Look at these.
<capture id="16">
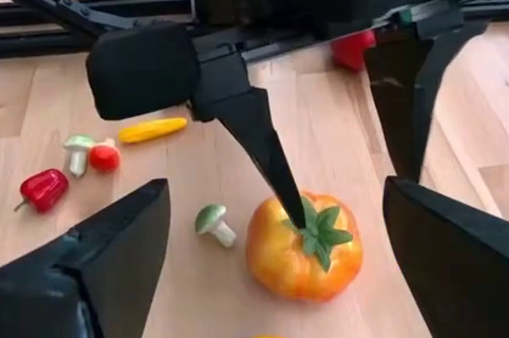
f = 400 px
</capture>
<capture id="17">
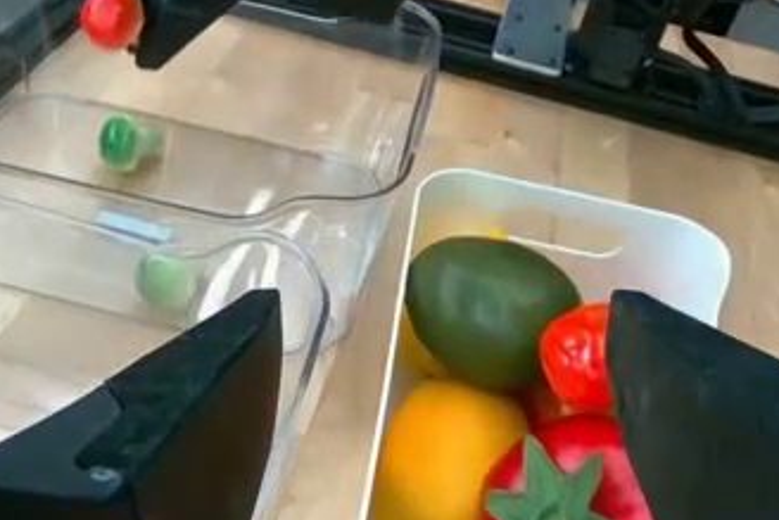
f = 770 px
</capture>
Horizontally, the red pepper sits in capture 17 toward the right.
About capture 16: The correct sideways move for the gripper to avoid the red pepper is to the right.
